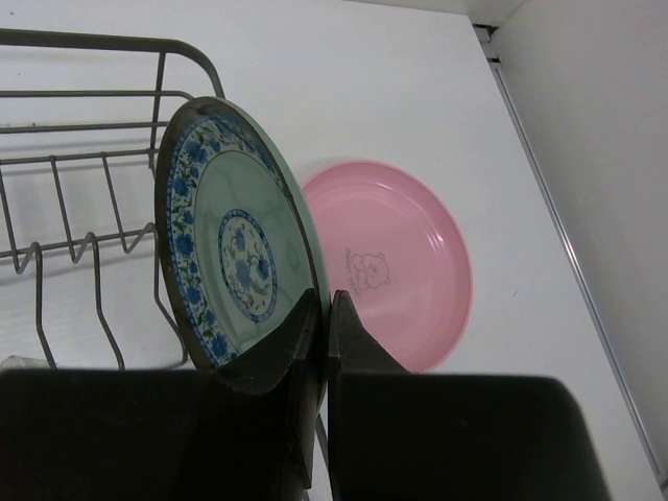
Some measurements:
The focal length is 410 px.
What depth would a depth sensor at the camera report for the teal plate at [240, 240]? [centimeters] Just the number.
18.8
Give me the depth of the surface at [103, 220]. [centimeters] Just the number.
29.5
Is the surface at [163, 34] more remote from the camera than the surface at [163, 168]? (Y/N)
Y
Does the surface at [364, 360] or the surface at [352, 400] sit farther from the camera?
surface at [364, 360]
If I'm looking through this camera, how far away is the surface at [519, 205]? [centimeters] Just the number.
50.5
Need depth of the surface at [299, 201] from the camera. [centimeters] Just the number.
13.5
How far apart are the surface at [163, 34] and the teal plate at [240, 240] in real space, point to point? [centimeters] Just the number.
27.3
